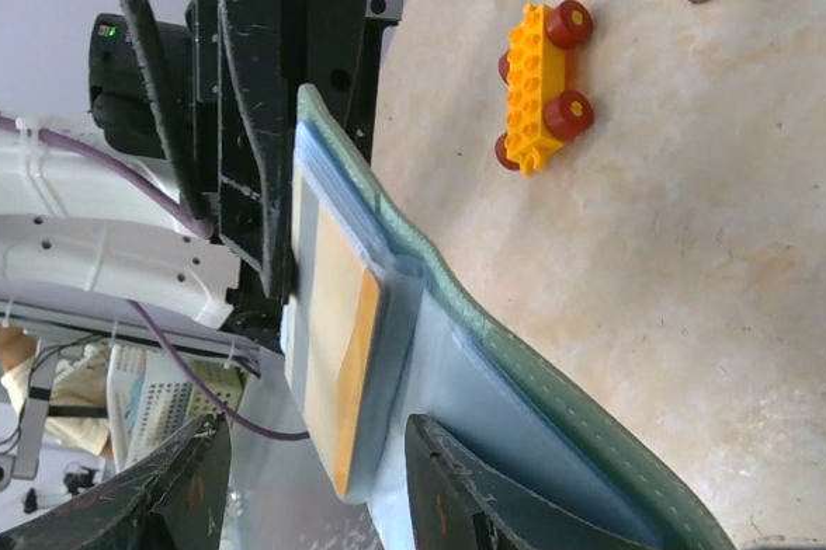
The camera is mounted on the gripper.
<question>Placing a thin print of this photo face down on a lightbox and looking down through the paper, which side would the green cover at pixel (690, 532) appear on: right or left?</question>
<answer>Left.</answer>
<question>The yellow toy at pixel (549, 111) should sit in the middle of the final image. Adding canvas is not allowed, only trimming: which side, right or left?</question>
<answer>Left.</answer>
